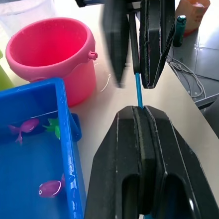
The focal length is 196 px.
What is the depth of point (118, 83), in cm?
13.2
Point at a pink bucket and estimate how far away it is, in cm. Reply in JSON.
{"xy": [52, 54], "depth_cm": 30.9}
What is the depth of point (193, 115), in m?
0.279
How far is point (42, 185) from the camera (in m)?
0.213
